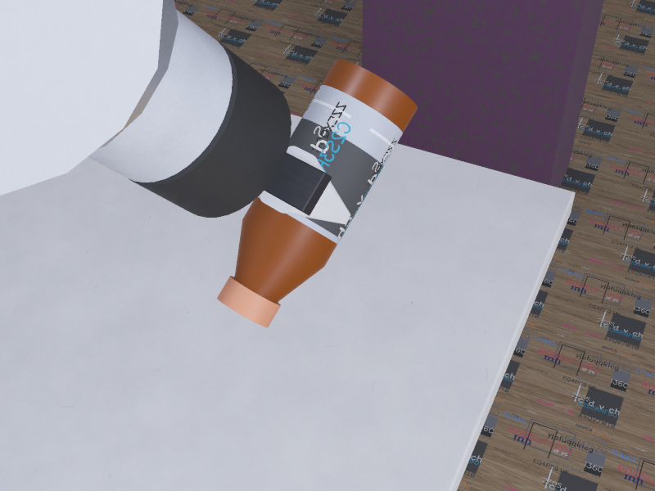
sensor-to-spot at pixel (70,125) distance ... 32.4 centimeters.
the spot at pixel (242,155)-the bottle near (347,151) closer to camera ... The spot at pixel (242,155).
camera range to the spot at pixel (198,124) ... 38.9 centimeters.
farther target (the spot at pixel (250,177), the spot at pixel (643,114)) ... The spot at pixel (643,114).
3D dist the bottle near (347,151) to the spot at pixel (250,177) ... 7.5 centimeters.
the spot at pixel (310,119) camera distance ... 48.9 centimeters.
